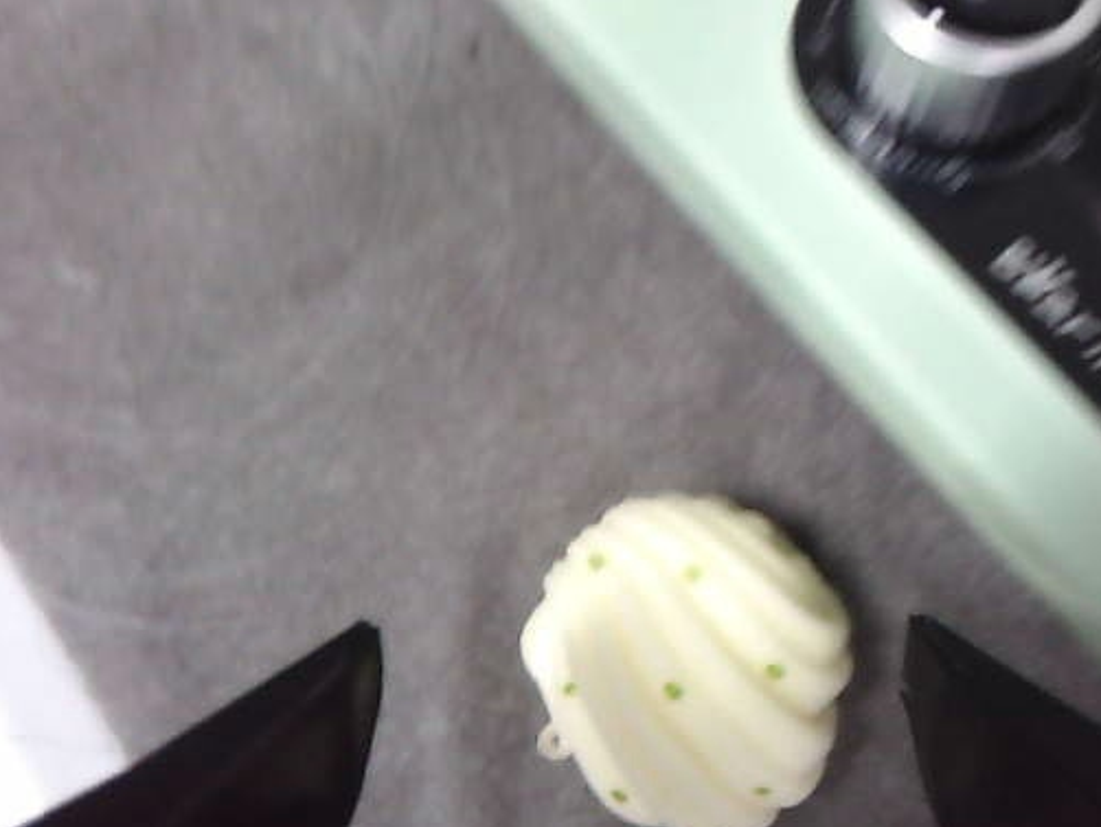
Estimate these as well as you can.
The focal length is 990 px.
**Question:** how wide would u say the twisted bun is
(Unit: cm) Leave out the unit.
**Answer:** 5.4

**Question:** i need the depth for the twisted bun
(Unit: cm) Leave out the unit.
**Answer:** 15.5

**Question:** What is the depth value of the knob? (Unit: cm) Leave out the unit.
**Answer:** 13.2

